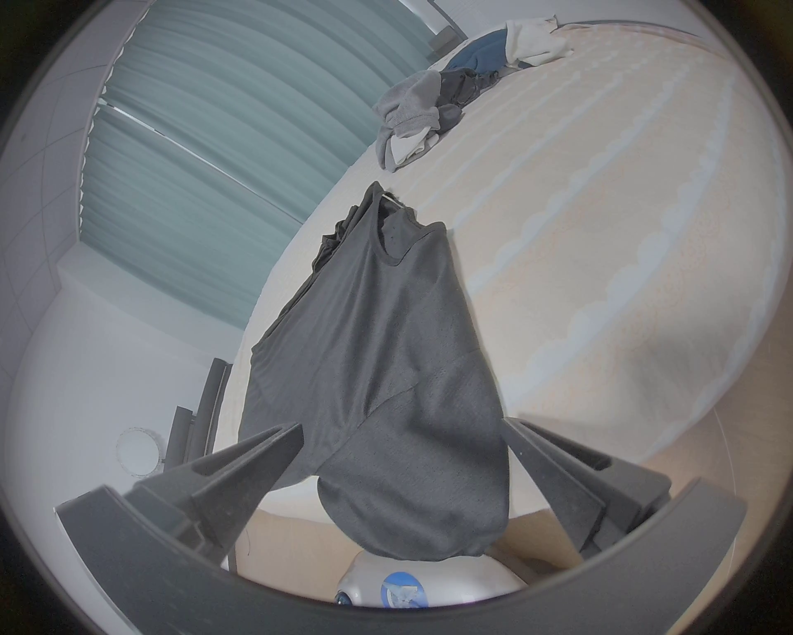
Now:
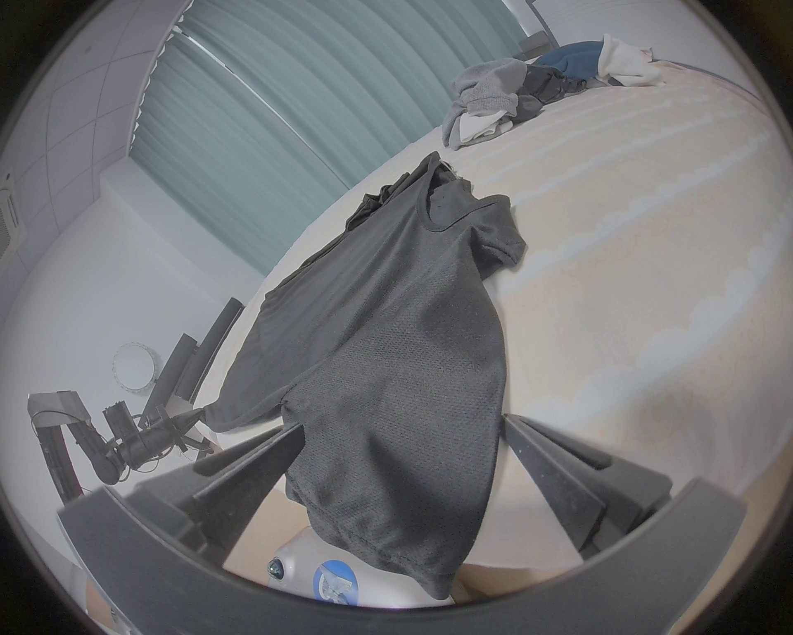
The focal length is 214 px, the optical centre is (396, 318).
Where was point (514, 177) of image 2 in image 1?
[449, 196]
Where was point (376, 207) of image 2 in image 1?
[335, 245]
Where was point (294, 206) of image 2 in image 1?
[252, 253]
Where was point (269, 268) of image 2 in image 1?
[245, 320]
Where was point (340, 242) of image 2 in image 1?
[311, 285]
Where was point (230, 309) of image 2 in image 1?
[216, 371]
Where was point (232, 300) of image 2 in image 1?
[215, 361]
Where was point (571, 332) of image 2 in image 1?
[513, 326]
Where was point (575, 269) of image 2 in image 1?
[509, 275]
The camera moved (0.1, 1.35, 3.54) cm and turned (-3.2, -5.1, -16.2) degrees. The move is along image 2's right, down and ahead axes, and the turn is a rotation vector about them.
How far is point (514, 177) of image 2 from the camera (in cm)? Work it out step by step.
Same point in image 1: (449, 196)
Lens distortion: too large to triangulate
Estimated depth ≈ 17.5 cm
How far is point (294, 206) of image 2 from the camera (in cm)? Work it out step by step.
Same point in image 1: (252, 253)
Lens distortion: too large to triangulate
Estimated depth ≈ 170.8 cm
